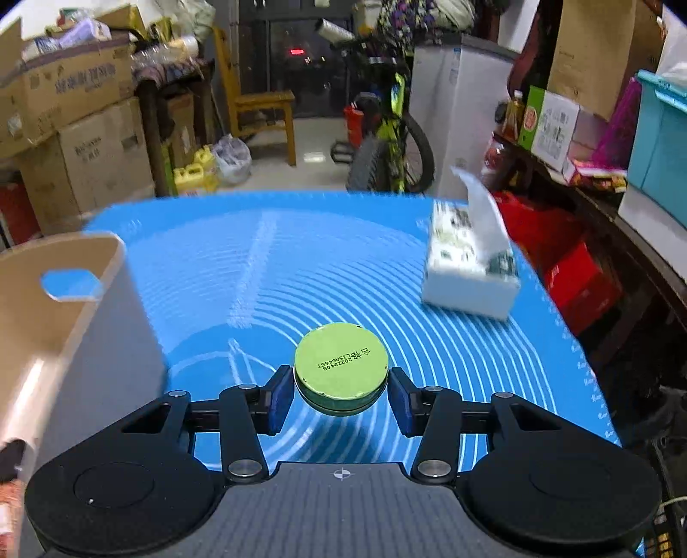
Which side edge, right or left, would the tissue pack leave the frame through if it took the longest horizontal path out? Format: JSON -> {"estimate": "left"}
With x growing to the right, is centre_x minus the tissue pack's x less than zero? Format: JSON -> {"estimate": "yes"}
